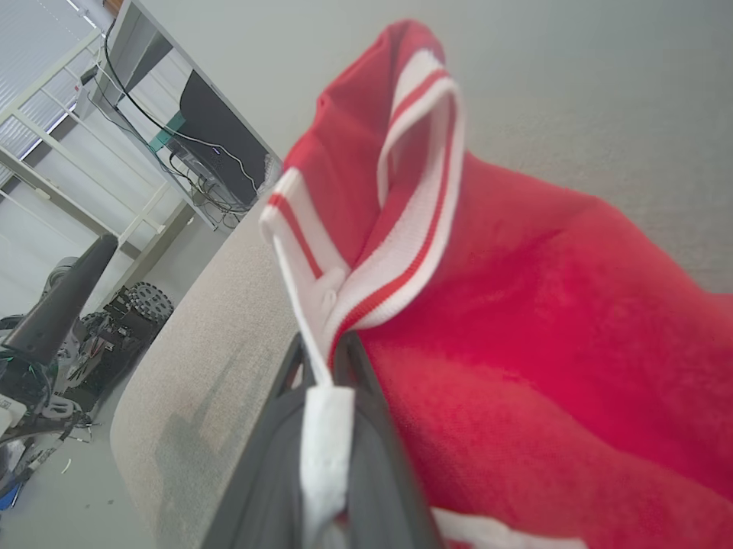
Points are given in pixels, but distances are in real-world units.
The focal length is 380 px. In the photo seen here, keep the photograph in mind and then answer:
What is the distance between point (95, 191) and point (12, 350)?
9.694ft

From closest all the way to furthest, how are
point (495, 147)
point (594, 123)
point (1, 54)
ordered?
point (594, 123) → point (495, 147) → point (1, 54)

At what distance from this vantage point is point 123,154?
254.0 cm

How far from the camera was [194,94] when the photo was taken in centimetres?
136.2

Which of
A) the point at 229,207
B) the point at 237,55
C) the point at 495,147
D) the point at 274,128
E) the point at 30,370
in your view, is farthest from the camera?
the point at 229,207

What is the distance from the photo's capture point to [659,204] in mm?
187

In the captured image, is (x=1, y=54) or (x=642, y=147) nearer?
(x=642, y=147)

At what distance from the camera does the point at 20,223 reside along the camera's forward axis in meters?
2.247

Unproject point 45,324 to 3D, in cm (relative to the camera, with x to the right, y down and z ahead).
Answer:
(-18.3, 2.8, 19.0)

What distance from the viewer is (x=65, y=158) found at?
234.5 centimetres

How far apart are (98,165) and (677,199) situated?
3140 mm

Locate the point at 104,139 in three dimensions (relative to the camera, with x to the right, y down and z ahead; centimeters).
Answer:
(-182.6, -95.0, 247.0)

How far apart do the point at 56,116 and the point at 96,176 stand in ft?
1.388

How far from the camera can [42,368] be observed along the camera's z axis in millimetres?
189

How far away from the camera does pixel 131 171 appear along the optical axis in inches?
102.31

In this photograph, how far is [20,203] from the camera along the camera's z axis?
2.231m

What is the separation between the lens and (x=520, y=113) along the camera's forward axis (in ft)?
1.034

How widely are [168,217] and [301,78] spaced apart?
7.863ft

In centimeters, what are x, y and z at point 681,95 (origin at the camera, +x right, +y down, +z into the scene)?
(17.4, -9.9, 23.0)

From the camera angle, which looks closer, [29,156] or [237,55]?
[237,55]

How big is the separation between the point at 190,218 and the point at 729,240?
3.017 metres

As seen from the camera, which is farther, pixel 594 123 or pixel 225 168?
pixel 225 168

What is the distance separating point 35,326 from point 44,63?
3050 mm
